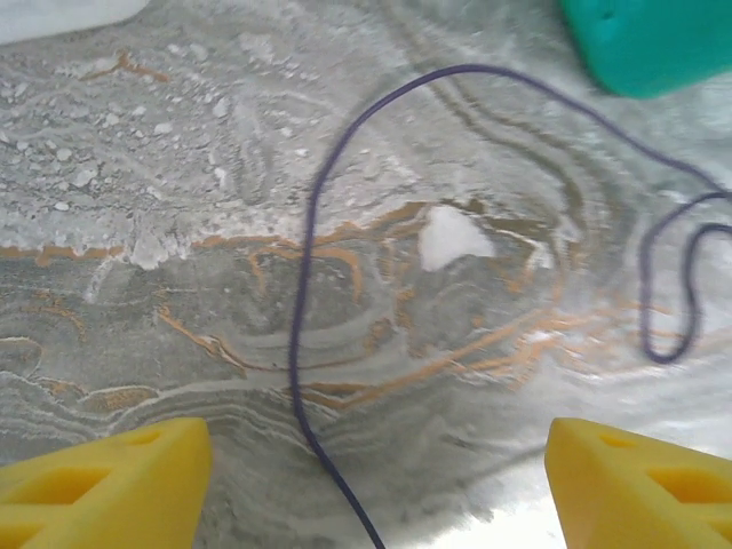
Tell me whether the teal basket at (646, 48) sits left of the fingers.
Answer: No
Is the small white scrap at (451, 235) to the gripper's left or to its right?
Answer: Right
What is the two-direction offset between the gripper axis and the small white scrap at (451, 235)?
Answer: Right 0.020 m and up 0.028 m
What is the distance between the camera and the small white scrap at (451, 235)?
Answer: Approximately 0.126 m
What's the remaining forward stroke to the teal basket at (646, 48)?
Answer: Approximately 0.061 m
